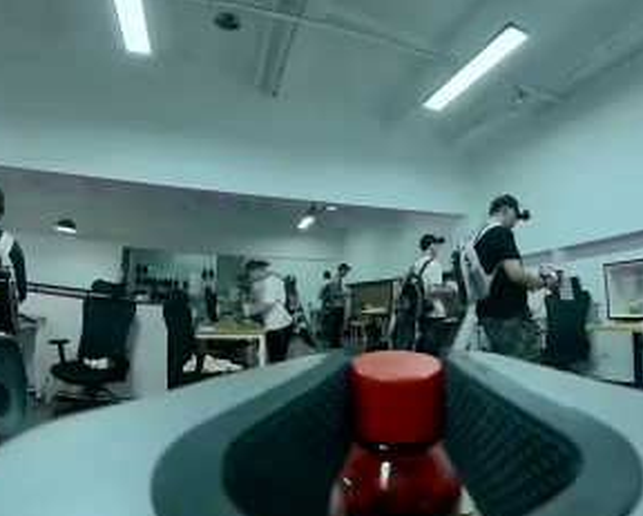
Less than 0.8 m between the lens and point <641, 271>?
no
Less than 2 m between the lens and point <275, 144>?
no
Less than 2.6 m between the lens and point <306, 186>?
no
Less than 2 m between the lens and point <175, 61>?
no
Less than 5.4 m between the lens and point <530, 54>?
yes
